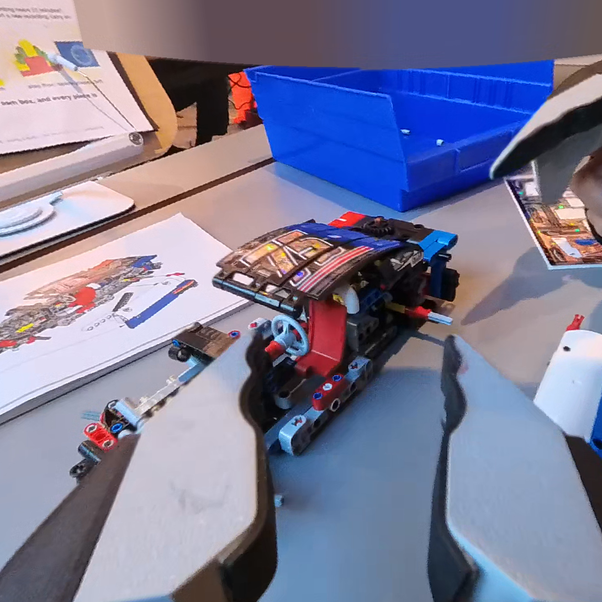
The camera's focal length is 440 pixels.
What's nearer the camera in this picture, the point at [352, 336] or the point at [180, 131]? the point at [352, 336]
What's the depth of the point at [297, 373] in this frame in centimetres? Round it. 24 centimetres
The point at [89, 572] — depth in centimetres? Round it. 6 centimetres
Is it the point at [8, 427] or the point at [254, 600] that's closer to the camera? the point at [254, 600]
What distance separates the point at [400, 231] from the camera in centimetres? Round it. 31 centimetres
